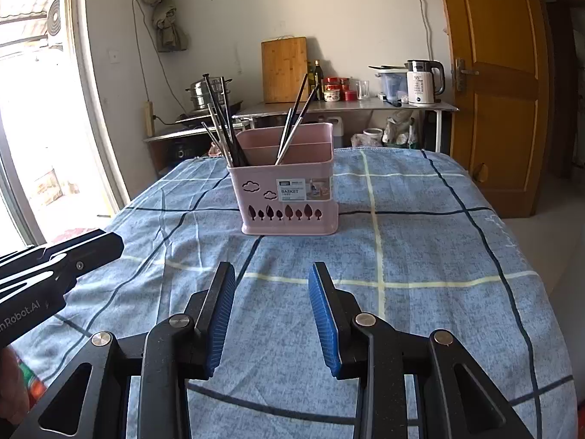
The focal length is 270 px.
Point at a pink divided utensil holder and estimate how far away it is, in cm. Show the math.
Pixel: (287, 199)
Edges: (233, 185), (332, 178)
Size in pixels = √((332 - 233)² + (185 - 178)²) = 99 px
Actual size ≈ 13.9 cm
Distance from the camera = focal length · actual size / size in pixels = 270 · 13.9 / 99 = 37.9 cm
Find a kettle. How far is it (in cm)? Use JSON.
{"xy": [423, 92], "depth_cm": 105.6}
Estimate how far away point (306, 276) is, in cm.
30.7
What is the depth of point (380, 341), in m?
0.065
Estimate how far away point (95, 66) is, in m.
1.125
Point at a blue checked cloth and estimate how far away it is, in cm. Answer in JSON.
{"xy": [427, 259], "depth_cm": 28.1}
